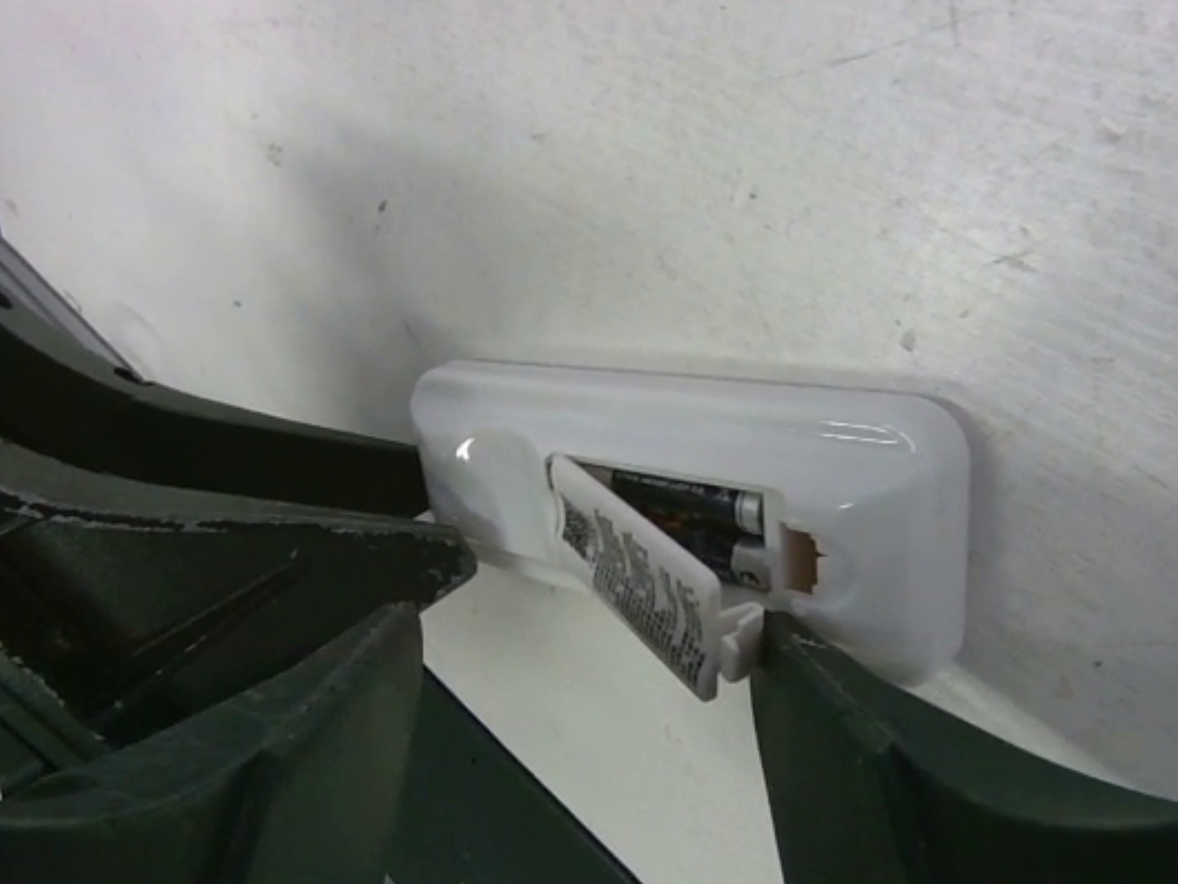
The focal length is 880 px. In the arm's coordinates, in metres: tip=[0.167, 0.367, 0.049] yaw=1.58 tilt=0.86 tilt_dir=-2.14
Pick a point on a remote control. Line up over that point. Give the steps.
Remote control: pixel (787, 442)
Where the gripper would land: (616, 608)
Offset right in the image ≈ 0.018 m
Offset up in the image ≈ 0.031 m
Image right, in the arm's axes = (cos(yaw), sin(yaw)) = (cos(1.58), sin(1.58)) = (-0.009, 1.000)
Image up, in the arm's axes = (-sin(yaw), cos(yaw)) = (-1.000, -0.009)
Move = offset right × image right + offset up × image up = 0.018 × (-0.009, 1.000) + 0.031 × (-1.000, -0.009) = (-0.031, 0.018) m
Goal = tip + move = (0.167, 0.367) + (-0.031, 0.018) = (0.136, 0.385) m
Length of the move = √((-0.031)² + 0.018²) = 0.036 m
Lined up before the move (within 0.02 m)? 0.036 ≥ 0.02, so no
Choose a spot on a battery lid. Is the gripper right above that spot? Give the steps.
Battery lid: pixel (640, 577)
Where the gripper would land: (616, 608)
Offset right in the image ≈ 0.005 m
Offset up in the image ≈ 0.009 m
Image right, in the arm's axes = (cos(yaw), sin(yaw)) = (cos(1.58), sin(1.58)) = (-0.009, 1.000)
Image up, in the arm's axes = (-sin(yaw), cos(yaw)) = (-1.000, -0.009)
Move = offset right × image right + offset up × image up = 0.005 × (-0.009, 1.000) + 0.009 × (-1.000, -0.009) = (-0.009, 0.005) m
Goal = tip + move = (0.167, 0.367) + (-0.009, 0.005) = (0.158, 0.372) m
Length of the move = √((-0.009)² + 0.005²) = 0.010 m
Lined up (within 0.02 m)? 0.010 < 0.02, so yes
